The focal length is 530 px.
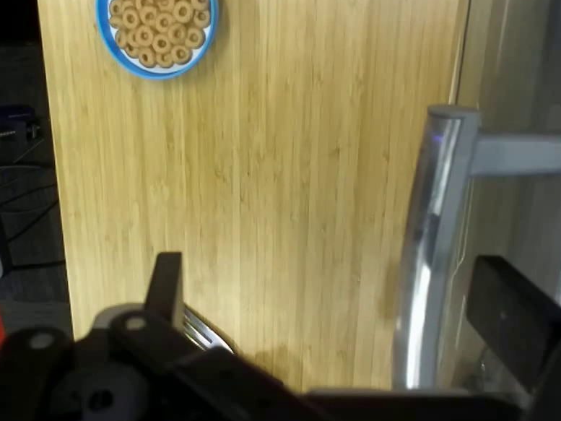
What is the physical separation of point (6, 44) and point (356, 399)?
712 millimetres

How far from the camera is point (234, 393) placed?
0.09 m

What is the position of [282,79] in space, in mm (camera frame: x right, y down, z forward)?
(1, -104, 421)

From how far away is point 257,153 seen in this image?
1.461ft

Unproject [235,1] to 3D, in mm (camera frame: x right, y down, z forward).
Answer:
(-36, -163, 412)

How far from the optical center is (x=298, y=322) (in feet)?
1.59

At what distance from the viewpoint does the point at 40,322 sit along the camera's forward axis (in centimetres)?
143.9

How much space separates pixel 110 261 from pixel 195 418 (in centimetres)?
45.3

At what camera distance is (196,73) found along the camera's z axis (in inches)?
17.22

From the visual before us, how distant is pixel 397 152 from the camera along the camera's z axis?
418mm

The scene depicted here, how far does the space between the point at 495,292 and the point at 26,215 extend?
51.70 inches

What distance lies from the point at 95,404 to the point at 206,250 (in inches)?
14.81

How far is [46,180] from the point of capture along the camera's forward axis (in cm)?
122.3

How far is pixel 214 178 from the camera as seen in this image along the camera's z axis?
461 mm

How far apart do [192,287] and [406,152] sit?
9.12 inches

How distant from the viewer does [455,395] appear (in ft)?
0.33

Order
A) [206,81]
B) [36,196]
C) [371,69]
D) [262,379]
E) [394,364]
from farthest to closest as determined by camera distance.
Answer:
1. [36,196]
2. [206,81]
3. [371,69]
4. [394,364]
5. [262,379]

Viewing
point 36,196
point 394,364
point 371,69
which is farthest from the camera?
point 36,196

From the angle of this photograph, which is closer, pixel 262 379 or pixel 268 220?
pixel 262 379

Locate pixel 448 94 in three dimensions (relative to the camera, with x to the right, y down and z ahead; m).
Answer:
(0.120, -0.084, 0.397)

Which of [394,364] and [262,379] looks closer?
[262,379]

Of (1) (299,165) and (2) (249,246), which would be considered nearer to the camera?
(1) (299,165)

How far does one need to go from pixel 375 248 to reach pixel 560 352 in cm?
34.2
